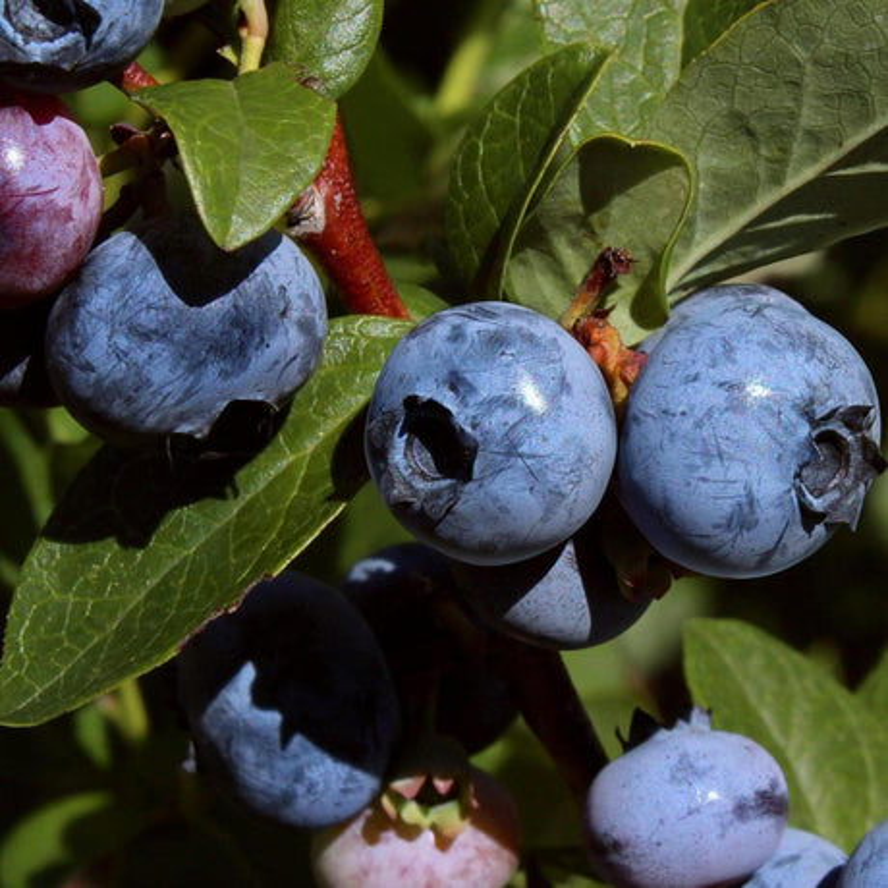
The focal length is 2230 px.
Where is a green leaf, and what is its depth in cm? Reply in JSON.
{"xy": [512, 161], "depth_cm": 12.6}
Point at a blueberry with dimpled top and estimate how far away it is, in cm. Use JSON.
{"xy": [182, 331], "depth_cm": 11.6}
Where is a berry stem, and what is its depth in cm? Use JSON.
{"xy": [344, 236], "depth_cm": 13.0}
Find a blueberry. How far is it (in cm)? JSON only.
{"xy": [746, 435], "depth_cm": 11.3}
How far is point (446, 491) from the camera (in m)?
0.11
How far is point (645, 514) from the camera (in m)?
0.12
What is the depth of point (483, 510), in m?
0.11
